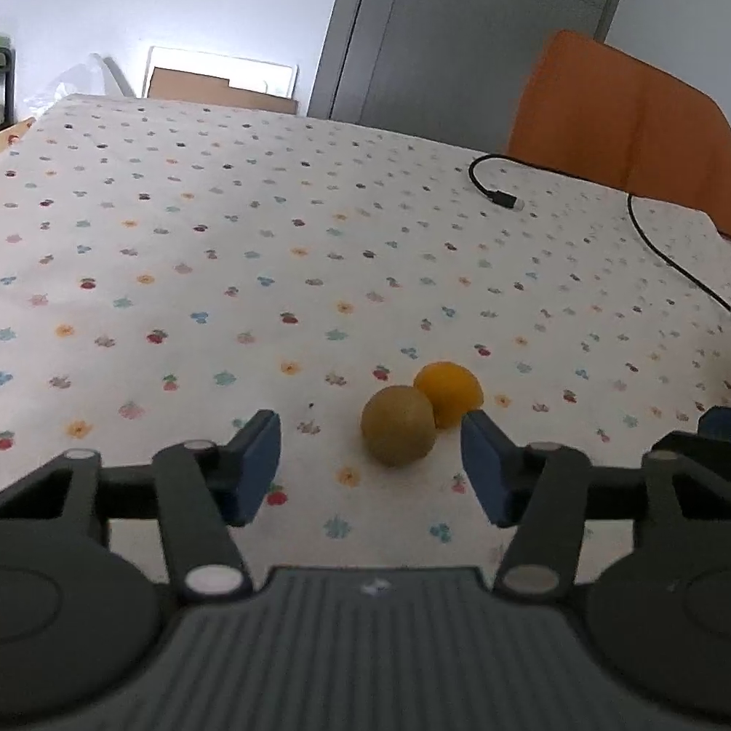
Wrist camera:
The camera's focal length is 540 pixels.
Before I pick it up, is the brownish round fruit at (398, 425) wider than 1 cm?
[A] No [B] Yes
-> B
